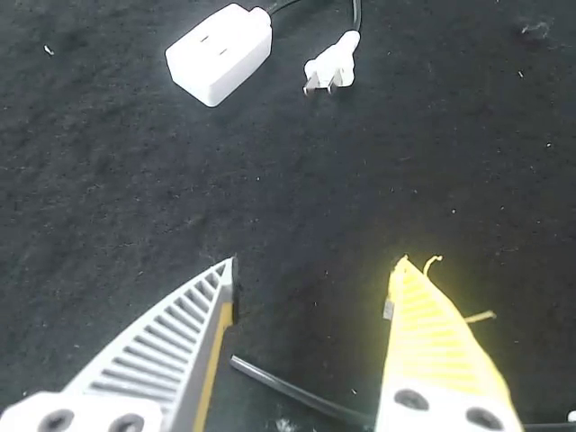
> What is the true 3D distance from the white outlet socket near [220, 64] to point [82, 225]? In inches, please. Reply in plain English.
Straight-line distance, the white outlet socket near [220, 64] to point [82, 225]: 3.7 inches.
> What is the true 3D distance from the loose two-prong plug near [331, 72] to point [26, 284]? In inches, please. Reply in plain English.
Straight-line distance, the loose two-prong plug near [331, 72] to point [26, 284]: 6.5 inches.
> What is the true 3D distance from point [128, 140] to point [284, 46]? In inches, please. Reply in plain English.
Straight-line distance, point [128, 140] to point [284, 46]: 3.9 inches.
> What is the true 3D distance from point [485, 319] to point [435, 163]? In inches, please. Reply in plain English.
Straight-line distance, point [485, 319] to point [435, 163]: 3.0 inches.
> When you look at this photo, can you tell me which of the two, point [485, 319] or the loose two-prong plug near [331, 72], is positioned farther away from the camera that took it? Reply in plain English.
Depth comparison of point [485, 319] and the loose two-prong plug near [331, 72]: the farther is the loose two-prong plug near [331, 72].
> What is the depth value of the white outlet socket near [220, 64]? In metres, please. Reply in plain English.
Measured from the camera, the white outlet socket near [220, 64] is 0.190 metres away.
